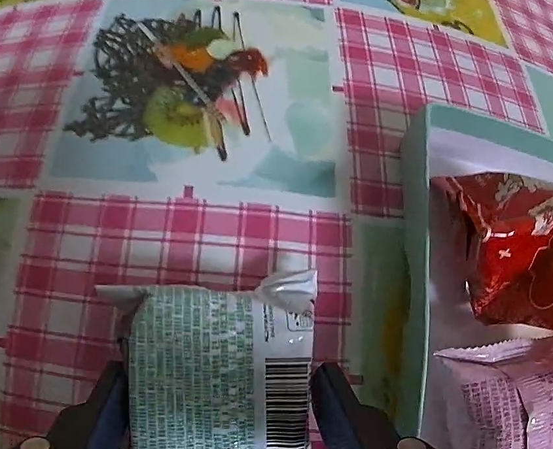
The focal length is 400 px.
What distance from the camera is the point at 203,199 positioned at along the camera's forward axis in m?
0.145

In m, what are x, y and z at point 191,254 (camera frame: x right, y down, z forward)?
(-0.029, 0.010, 0.138)

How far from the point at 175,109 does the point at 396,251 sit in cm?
10.5

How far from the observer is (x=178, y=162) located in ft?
0.492

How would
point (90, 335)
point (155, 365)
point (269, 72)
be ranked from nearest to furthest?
1. point (155, 365)
2. point (90, 335)
3. point (269, 72)

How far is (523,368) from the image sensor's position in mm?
103

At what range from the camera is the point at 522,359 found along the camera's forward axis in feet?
0.358

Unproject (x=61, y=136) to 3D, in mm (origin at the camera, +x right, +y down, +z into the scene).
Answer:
(-88, -39, 149)

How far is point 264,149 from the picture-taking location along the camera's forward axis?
0.514 ft

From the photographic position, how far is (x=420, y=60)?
18.9cm

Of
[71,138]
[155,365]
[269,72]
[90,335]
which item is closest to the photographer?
[155,365]

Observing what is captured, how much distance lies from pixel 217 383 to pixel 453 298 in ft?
0.307

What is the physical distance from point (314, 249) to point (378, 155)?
0.051 meters

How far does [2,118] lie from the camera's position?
0.149 m

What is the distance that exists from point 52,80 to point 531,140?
215mm

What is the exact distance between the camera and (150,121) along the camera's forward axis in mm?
156

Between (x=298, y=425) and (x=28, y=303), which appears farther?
(x=28, y=303)

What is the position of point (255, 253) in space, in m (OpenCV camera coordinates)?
(-0.007, 0.010, 0.141)

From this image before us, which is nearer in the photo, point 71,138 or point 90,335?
point 90,335

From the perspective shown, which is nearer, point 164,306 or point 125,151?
point 164,306

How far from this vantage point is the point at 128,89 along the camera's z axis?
0.161 metres

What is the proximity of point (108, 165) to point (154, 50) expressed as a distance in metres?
0.064

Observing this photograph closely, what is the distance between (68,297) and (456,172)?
0.532ft
